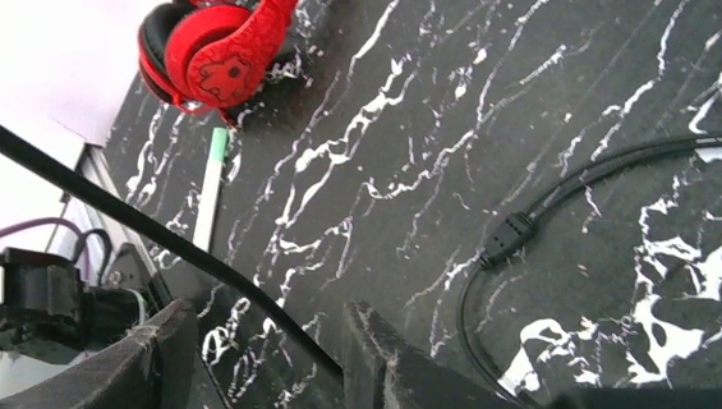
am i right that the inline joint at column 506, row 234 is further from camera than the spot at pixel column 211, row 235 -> no
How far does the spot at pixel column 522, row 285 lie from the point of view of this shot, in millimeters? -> 288
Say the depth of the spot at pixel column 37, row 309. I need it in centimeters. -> 40.8
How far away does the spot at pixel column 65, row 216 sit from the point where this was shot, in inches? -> 28.3
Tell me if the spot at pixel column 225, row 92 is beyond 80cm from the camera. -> no
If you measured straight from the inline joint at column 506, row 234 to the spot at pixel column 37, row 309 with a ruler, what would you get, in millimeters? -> 356
